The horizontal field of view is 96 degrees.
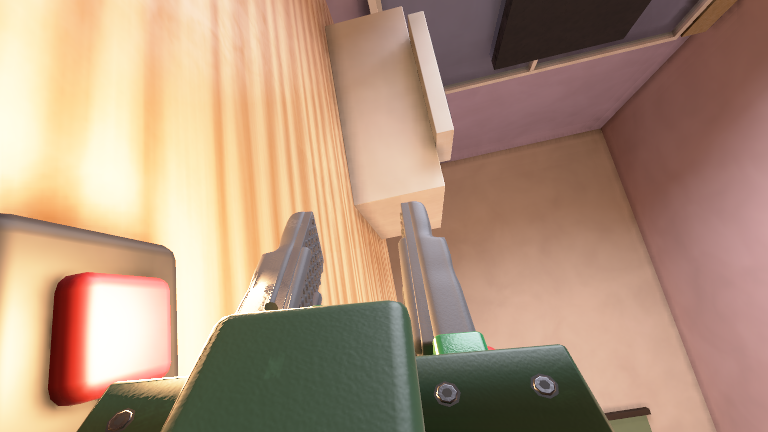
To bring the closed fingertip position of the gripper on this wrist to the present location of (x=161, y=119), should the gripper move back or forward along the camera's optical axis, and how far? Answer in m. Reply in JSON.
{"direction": "forward", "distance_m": 0.050}

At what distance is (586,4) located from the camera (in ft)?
4.980

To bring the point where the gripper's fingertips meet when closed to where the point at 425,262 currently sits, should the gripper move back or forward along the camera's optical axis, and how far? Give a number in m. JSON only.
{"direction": "back", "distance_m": 0.046}

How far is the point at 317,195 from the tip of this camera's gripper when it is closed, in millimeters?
377

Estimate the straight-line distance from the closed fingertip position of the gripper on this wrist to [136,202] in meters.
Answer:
0.117

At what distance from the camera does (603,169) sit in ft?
10.107

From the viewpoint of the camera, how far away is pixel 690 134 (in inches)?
87.17

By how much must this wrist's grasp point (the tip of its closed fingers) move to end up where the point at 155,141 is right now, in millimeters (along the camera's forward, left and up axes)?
(41, 120, 50)

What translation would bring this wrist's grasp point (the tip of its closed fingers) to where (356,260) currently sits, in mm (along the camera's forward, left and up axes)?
(559, 46, -84)

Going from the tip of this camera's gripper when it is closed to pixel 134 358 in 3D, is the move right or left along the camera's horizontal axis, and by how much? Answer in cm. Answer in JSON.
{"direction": "left", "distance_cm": 7.0}

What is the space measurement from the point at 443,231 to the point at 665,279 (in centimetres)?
176.5

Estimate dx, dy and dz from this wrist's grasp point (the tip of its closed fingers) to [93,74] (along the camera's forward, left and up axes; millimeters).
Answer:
(8, 128, 76)

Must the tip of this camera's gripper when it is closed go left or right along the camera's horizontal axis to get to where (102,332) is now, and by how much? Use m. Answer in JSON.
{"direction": "left", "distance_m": 0.073}

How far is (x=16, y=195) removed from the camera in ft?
0.403

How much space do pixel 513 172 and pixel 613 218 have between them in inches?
35.80

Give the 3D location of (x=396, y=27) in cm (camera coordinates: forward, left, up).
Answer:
(93.0, -3.4, 50.5)

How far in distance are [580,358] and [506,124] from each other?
1.950 metres

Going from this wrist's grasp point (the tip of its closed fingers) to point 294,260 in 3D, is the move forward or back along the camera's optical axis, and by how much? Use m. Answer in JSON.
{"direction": "back", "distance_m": 0.037}

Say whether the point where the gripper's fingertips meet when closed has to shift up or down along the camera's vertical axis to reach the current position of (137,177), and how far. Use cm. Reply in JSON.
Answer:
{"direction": "up", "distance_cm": 2.8}

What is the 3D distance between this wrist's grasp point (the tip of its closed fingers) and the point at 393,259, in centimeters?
301.2
